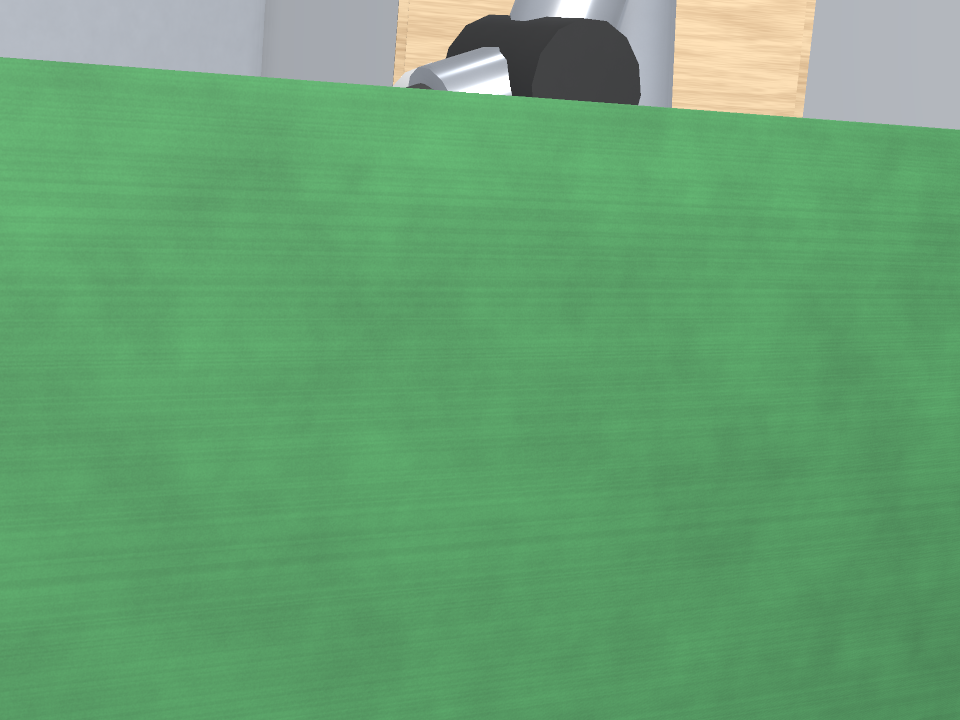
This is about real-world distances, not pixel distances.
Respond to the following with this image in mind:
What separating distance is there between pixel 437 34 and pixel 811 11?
315 mm

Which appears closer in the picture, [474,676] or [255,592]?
[255,592]

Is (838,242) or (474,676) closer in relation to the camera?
(474,676)

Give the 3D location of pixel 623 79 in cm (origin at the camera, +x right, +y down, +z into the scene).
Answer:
(8.1, -15.7, 93.2)

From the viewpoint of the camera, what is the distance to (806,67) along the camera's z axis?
1.402 m

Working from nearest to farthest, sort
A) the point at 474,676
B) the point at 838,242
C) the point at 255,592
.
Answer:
the point at 255,592, the point at 474,676, the point at 838,242

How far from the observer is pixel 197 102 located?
58.2cm

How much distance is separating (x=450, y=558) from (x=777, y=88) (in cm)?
83.3

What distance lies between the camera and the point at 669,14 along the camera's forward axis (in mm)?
1007

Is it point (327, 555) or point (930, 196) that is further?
point (930, 196)

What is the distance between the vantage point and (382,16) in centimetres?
549.8

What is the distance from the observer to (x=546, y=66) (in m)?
0.898

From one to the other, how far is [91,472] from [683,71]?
907 mm

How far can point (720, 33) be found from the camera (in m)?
1.390

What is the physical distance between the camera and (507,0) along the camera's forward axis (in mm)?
1376

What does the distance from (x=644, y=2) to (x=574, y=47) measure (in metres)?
0.108

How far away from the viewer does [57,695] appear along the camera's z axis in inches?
23.52

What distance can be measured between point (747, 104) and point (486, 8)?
23.4cm

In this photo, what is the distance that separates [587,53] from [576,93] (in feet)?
0.075

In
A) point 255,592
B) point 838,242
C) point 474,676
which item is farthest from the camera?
point 838,242

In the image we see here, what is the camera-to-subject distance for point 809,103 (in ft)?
15.353

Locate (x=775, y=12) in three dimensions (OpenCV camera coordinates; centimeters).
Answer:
(24.7, -29.1, 138.9)

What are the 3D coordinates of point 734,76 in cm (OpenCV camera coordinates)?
(21.4, -23.8, 139.6)
